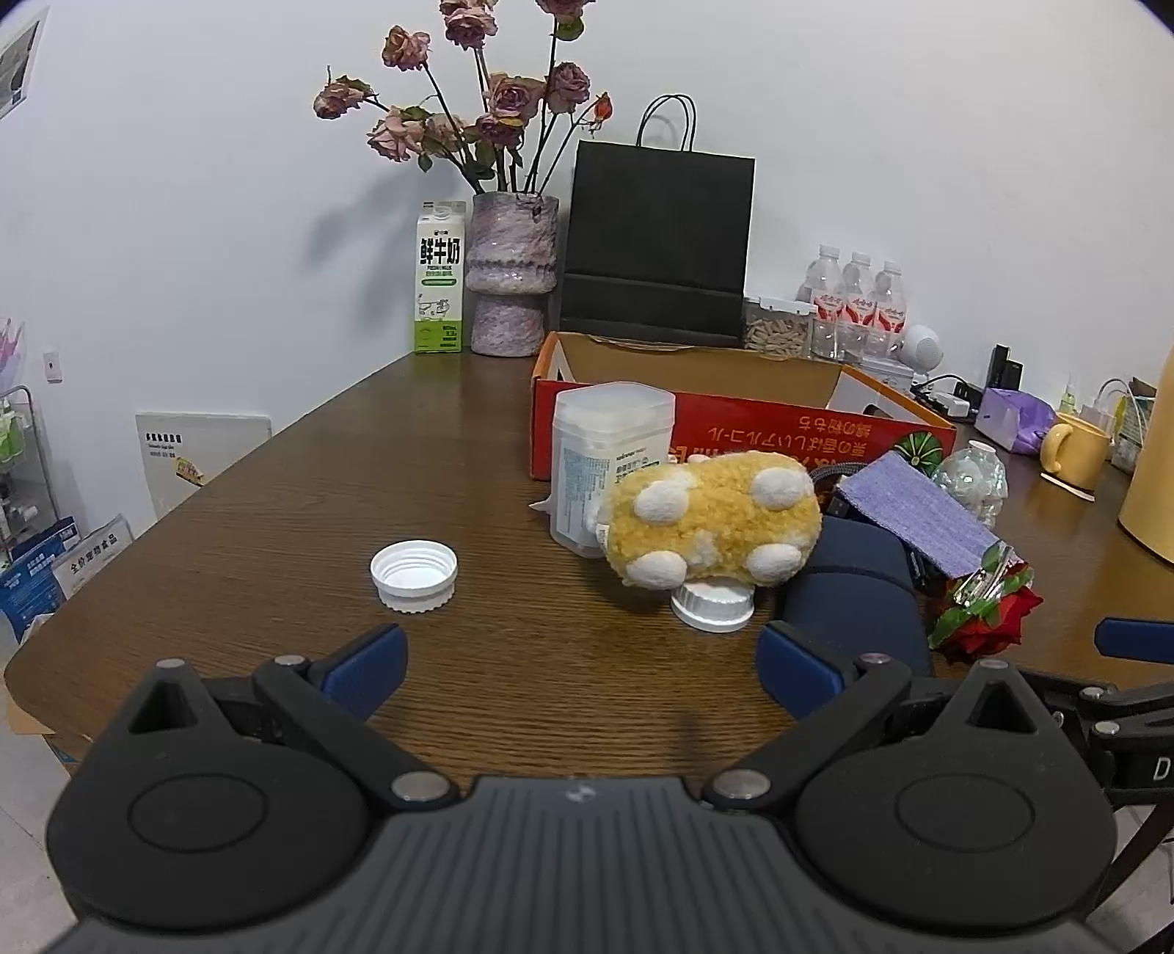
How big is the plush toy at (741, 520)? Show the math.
Real size ≈ 9.9 cm
Endpoints: (600, 530), (821, 515)
Size in pixels = √((821 - 600)² + (530 - 515)²) = 222 px
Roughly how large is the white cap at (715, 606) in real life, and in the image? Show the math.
Real size ≈ 3.9 cm
Endpoints: (671, 606), (753, 606)
Size in pixels = 753 - 671 = 82 px
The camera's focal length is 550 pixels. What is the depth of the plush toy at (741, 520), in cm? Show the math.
Depth = focal length · real size / size in pixels = 550 · 9.9 / 222 = 24.5 cm
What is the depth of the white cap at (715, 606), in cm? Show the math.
Depth = focal length · real size / size in pixels = 550 · 3.9 / 82 = 26.2 cm
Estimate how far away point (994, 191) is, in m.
0.684
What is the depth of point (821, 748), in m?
0.066
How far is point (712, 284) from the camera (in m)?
0.713
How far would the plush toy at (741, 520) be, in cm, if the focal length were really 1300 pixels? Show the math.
Depth = focal length · real size / size in pixels = 1300 · 9.9 / 222 = 58.0 cm
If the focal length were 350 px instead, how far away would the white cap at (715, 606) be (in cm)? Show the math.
Depth = focal length · real size / size in pixels = 350 · 3.9 / 82 = 16.6 cm
